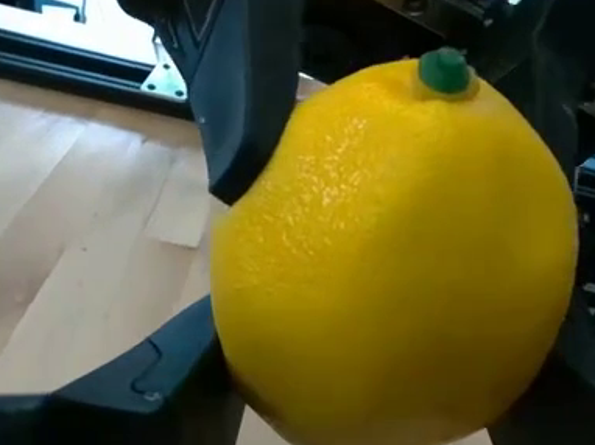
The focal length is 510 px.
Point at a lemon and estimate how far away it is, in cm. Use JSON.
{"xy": [394, 248], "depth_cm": 6.3}
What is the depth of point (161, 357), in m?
0.07
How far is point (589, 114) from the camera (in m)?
0.13
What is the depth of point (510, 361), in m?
0.07
